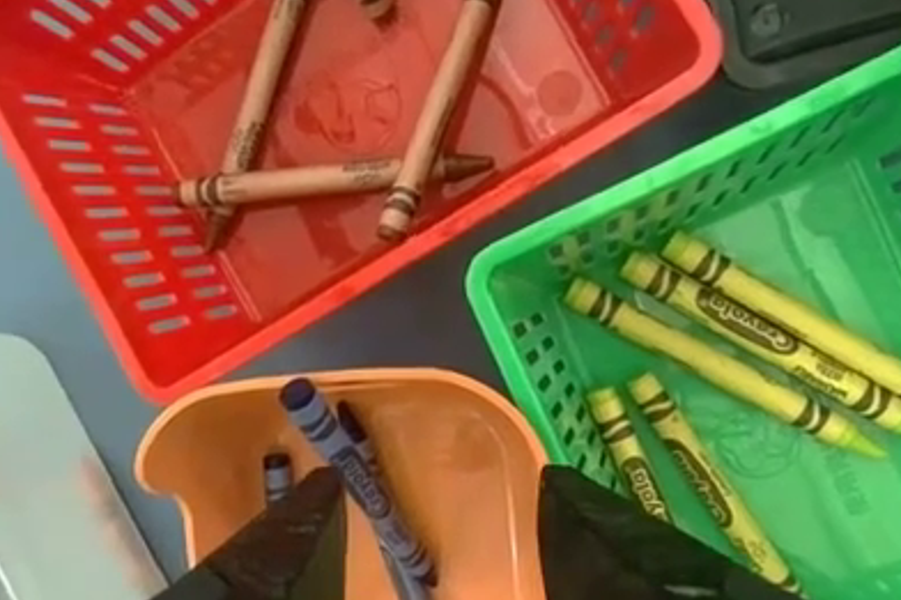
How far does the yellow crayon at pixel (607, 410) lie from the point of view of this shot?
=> 0.204 meters
